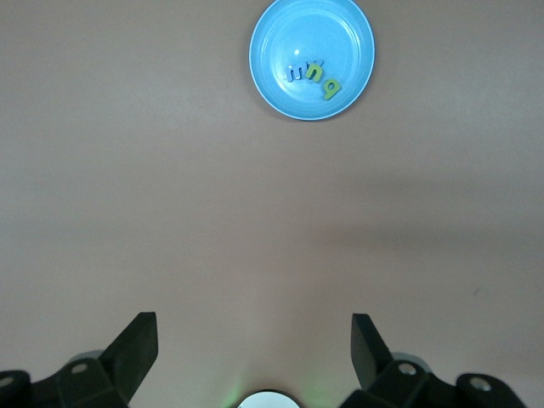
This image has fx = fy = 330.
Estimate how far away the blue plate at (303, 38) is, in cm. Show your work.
Actual size ≈ 19.9 cm
Opposite edges: (249, 60), (373, 60)
Size in pixels = 373 − 249 = 124 px
Distance = focal length × actual size ÷ size in pixels = 330 × 19.9 ÷ 124 = 53.0 cm
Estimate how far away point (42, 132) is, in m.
0.60
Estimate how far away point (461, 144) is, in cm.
56.1
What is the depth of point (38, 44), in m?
0.57
